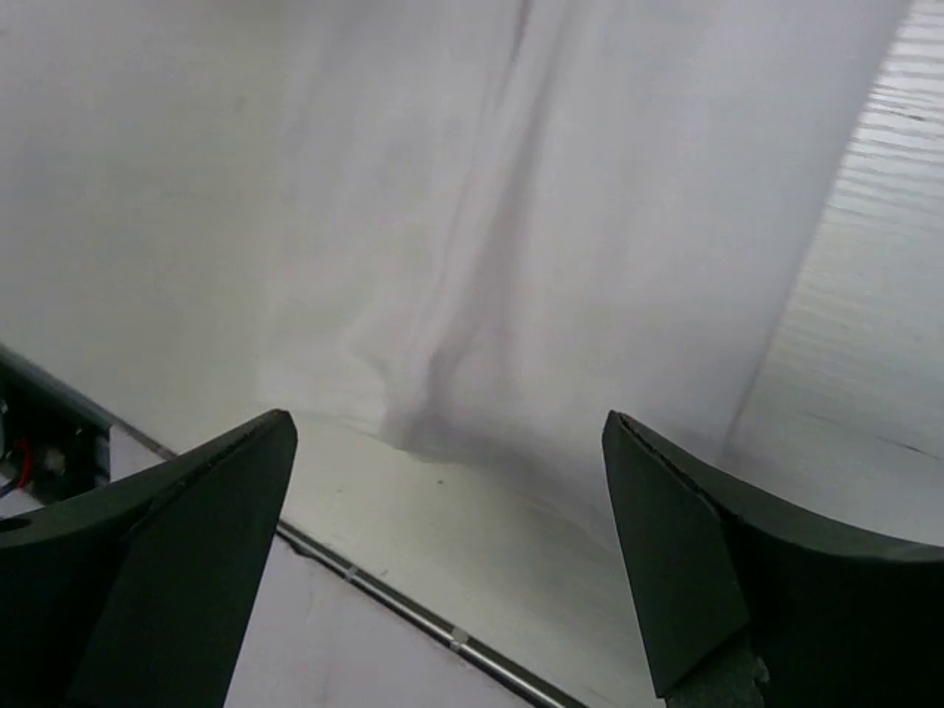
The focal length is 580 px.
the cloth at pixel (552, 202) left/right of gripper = right
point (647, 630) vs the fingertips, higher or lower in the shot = lower
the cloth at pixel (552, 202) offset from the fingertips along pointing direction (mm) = 98
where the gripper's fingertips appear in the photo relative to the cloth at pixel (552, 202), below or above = below
